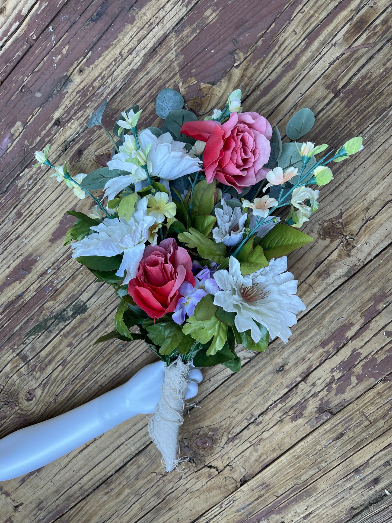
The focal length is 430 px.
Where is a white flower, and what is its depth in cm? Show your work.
Pixel: (156, 157)
Opposite edges: (115, 154), (199, 161)
Apparent size = √((199 − 115)² + (161 − 154)²) = 84 px
Actual size ≈ 8.6 cm
Distance = focal length × actual size / apparent size = 430 × 8.6 / 84 = 44.0 cm
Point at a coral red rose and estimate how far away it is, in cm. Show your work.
Pixel: (234, 148)
Opposite edges: (184, 124), (267, 170)
Apparent size = √((267 − 184)² + (170 − 124)²) = 95 px
Actual size ≈ 10.5 cm
Distance = focal length × actual size / apparent size = 430 × 10.5 / 95 = 47.5 cm
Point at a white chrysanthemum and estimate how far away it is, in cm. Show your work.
Pixel: (260, 298)
Opposite edges: (213, 275), (296, 319)
Apparent size = √((296 − 213)² + (319 − 275)²) = 94 px
Actual size ≈ 9.7 cm
Distance = focal length × actual size / apparent size = 430 × 9.7 / 94 = 44.4 cm
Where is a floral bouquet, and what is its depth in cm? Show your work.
Pixel: (197, 235)
Opposite edges: (166, 468), (234, 91)
Apparent size = √((234 − 166)² + (468 − 91)²) = 383 px
Actual size ≈ 40.9 cm
Distance = focal length × actual size / apparent size = 430 × 40.9 / 383 = 45.9 cm
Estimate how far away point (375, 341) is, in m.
0.634
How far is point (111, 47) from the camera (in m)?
0.608
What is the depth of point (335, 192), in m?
0.615
